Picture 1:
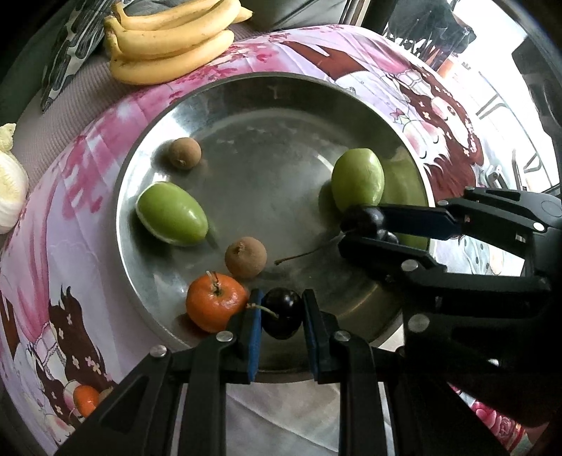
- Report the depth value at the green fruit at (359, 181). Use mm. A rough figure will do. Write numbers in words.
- One hundred thirty-three millimetres
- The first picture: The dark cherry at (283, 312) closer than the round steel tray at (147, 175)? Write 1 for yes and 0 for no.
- 1
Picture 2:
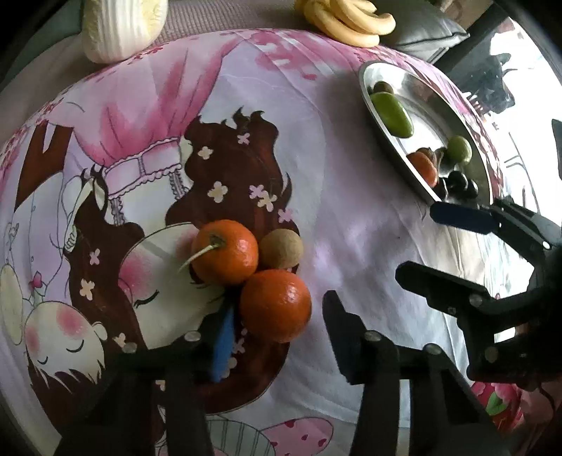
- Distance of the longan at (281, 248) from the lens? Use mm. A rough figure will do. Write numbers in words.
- One hundred twenty-one millimetres
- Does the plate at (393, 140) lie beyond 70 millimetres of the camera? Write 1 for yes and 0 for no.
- 1
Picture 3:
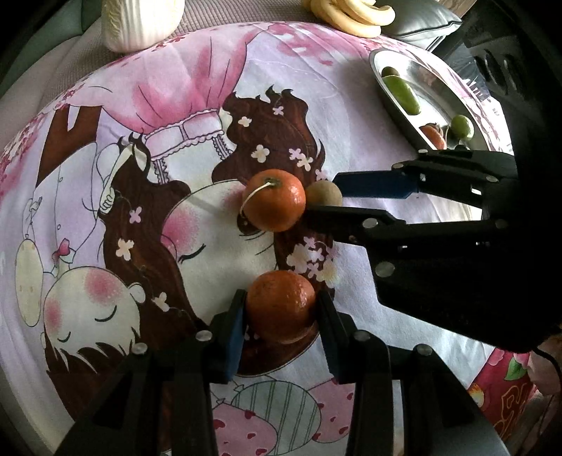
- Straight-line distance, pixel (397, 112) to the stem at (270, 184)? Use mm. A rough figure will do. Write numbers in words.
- One hundred sixty-one millimetres
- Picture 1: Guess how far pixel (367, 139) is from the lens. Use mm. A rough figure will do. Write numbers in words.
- One hundred sixty-seven millimetres
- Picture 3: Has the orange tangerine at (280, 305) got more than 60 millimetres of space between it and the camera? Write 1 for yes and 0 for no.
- 1
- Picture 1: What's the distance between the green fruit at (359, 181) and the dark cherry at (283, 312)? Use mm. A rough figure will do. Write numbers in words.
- Ninety-six millimetres
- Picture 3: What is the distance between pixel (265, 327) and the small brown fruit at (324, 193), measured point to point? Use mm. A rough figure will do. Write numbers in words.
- Eighty-six millimetres
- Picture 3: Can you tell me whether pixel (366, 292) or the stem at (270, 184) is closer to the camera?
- The stem at (270, 184)
